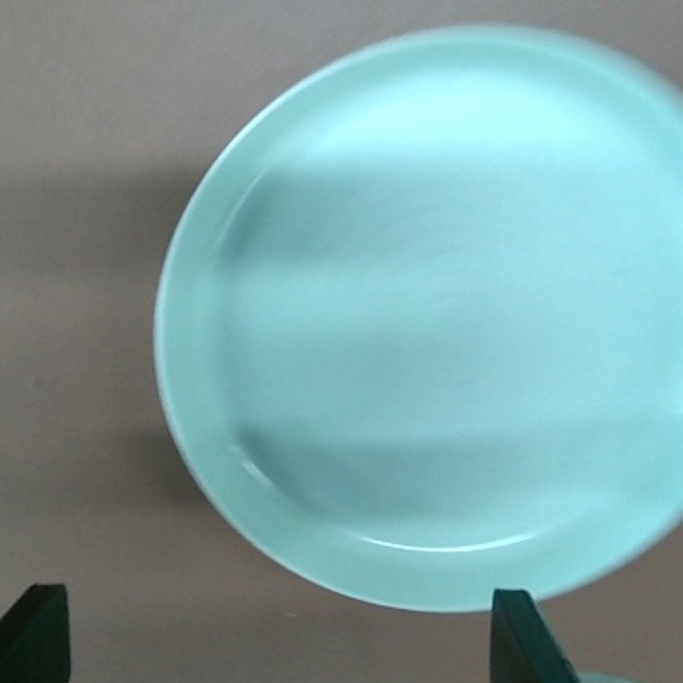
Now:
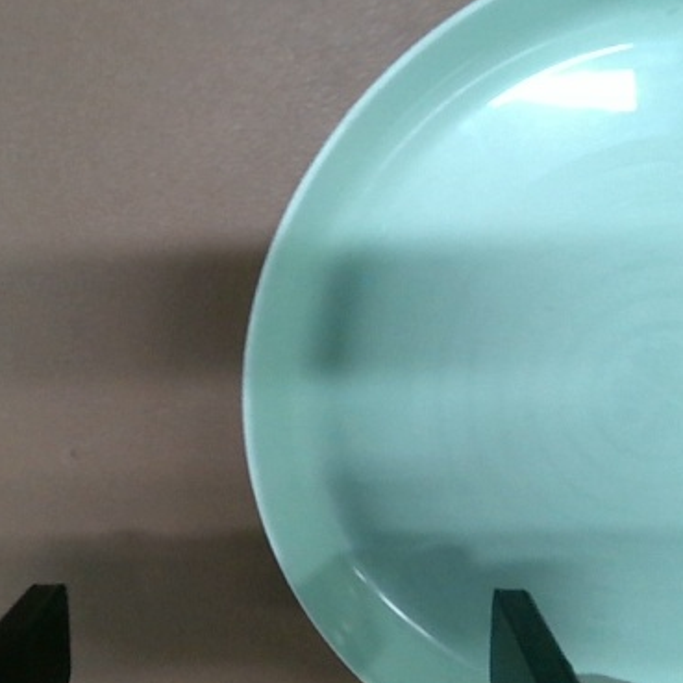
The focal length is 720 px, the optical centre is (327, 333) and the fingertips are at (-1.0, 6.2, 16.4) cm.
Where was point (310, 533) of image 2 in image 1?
[200, 411]
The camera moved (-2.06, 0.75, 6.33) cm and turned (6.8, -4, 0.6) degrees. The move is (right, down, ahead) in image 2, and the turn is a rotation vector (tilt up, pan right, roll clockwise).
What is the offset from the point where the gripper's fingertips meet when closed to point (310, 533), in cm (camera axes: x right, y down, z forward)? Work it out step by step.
In image 1: (200, 411)
Lens distortion: small
With the camera's turn undone = (200, 411) rotated by (-6.8, 4, -0.6) degrees = (251, 499)
Disparity in x = 251 - 310 = -59 px
Pixels from centre = 251 - 327 = -76 px
Depth = (focal length · move right - pixels from centre · move ahead) / disparity = (720 · (-2.06) - (-76) · 6.33) / (-59) = (-1483.2 - (-481.08)) / (-59) = -1002.12 / (-59) = 17.0 cm
Right of the camera = (x - centre x) · depth / focal length = (310 - 327) · 17.0 / 720 = -0.4 cm
Down from the camera = (y - centre y) · depth / focal length = (533 - 333) · 17.0 / 720 = 4.7 cm
Offset = (right, down, depth) - fingertips = (-0.4, 4.7, 17.0) - (-1.0, 6.2, 16.4) = (0.6, -1.5, 0.6) cm
If I closed now, would that point be between the fingertips? maybe
